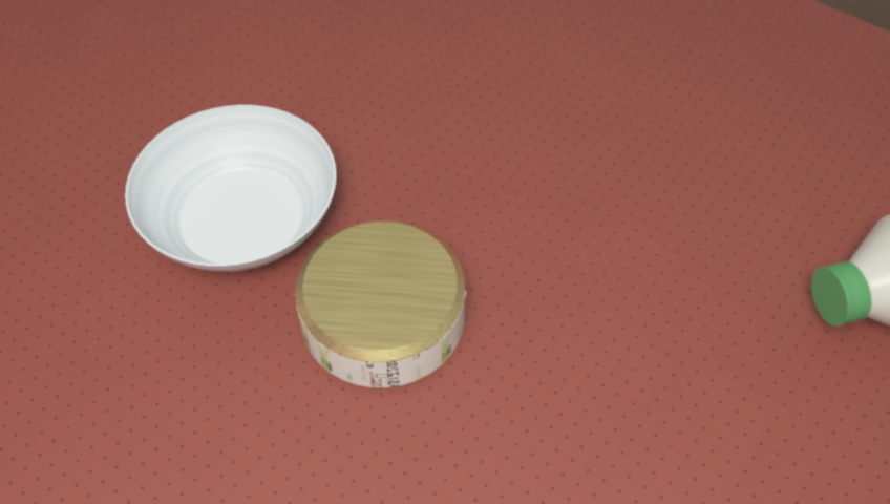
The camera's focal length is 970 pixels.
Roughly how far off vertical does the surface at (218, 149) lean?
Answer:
approx. 40 deg
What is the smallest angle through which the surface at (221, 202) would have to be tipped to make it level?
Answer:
approx. 0 deg
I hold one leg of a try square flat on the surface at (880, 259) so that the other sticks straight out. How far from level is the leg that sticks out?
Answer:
approx. 55 deg
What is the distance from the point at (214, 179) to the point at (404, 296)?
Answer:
approx. 154 mm
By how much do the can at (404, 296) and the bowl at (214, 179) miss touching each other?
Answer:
approx. 8 mm
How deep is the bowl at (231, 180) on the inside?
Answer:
approx. 31 mm
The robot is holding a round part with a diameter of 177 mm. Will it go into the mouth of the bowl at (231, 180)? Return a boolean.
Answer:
false
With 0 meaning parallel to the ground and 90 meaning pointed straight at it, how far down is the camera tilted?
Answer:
approx. 54 deg
